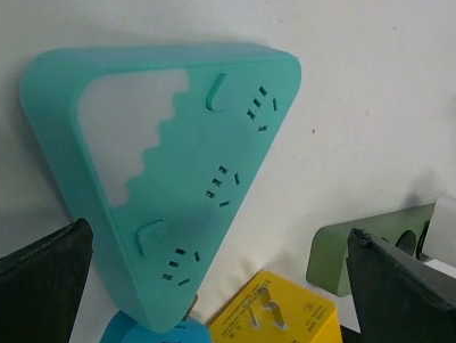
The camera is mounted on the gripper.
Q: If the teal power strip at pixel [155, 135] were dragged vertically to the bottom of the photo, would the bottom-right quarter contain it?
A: no
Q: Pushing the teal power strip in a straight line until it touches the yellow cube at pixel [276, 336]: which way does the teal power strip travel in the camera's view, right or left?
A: right
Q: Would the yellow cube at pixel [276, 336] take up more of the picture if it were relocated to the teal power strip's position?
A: yes
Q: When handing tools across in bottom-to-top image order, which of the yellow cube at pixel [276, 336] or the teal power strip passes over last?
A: the teal power strip
